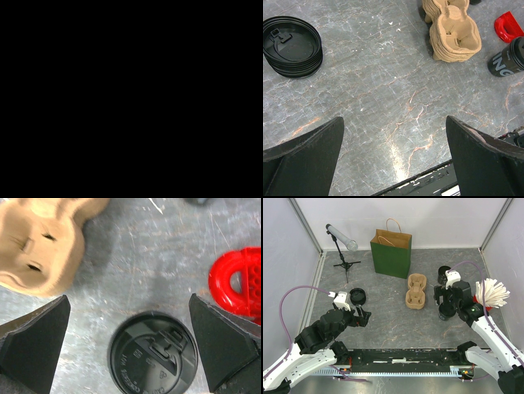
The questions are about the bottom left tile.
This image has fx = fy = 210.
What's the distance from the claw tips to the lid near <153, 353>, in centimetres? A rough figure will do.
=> 8 centimetres
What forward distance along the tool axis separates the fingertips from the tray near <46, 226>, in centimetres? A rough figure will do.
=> 13 centimetres
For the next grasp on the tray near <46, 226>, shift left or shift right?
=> Left
